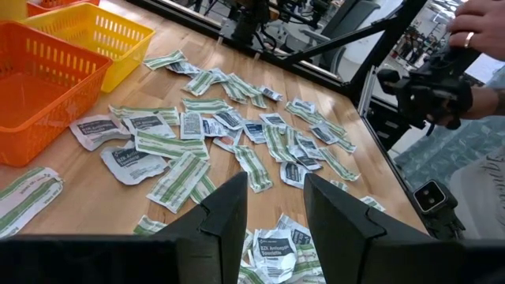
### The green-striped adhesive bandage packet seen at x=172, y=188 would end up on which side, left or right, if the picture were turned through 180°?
right

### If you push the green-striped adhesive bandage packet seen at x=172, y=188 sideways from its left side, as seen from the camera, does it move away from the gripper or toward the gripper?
toward the gripper

